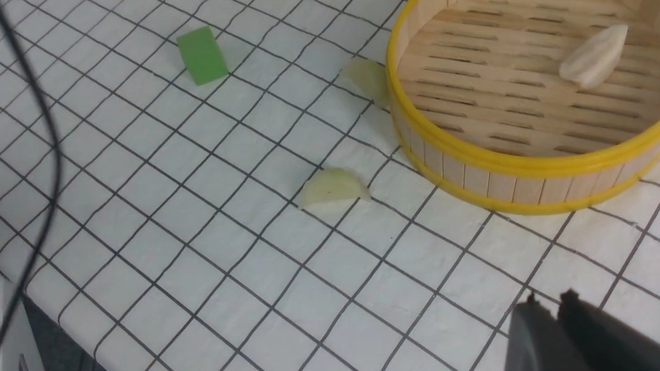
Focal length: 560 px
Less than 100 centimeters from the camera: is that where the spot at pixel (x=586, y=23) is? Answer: yes
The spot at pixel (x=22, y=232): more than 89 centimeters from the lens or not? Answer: no
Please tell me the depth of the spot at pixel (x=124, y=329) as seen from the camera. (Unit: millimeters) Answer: I'd say 446 millimeters.
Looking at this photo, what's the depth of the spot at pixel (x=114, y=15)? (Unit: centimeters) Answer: Its depth is about 66 centimeters.
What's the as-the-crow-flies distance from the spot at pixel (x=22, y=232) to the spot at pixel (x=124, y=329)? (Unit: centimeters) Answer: Roughly 16 centimeters in a straight line.
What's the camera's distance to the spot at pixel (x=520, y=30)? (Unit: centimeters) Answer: Estimated at 49 centimeters.
